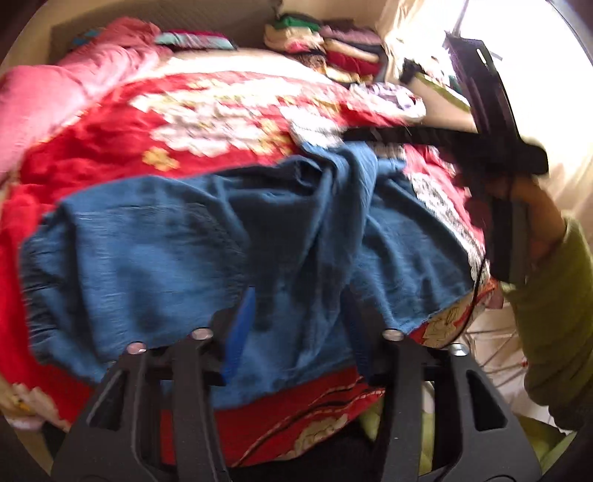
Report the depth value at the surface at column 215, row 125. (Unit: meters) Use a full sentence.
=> The distance between the lens and the surface at column 215, row 125 is 0.287 metres.
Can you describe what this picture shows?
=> A blue denim garment is spread on a bed with a red floral cover, with black grippers in front of it, a person's hand holding a black handheld device on the right, and folded clothes stacked behind.
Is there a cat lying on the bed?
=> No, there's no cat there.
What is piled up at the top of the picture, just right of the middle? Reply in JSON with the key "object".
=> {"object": "stacks of folded clothes"}
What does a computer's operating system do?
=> It manages the computer's hardware and lets other programs run on it.
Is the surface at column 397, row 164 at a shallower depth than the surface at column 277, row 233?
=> no
